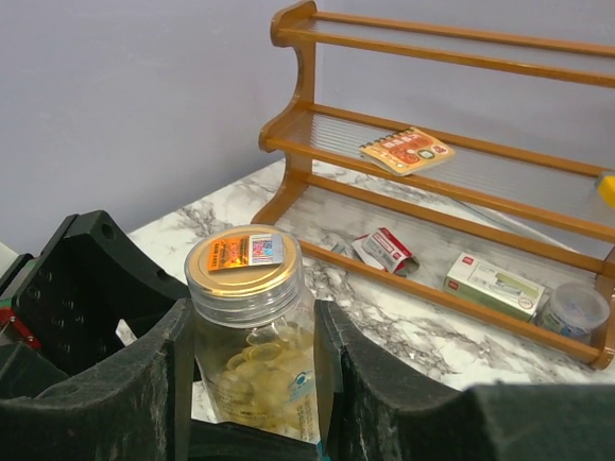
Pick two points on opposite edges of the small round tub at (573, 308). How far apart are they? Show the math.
True size ≈ 6.8 cm
Edge pixels: (563, 335), (585, 284)
Size in the image = √((585 - 563)² + (335 - 284)²) = 56 px
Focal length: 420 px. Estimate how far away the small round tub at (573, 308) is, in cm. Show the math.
Distance from the camera = focal length × true size / size in the image = 420 × 6.8 / 56 = 51.0 cm
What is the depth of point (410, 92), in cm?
70.4
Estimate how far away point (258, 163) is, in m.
0.871
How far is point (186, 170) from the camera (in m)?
0.762
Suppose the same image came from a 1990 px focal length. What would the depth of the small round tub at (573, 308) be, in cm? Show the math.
Distance from the camera = focal length × true size / size in the image = 1990 × 6.8 / 56 = 241.6 cm
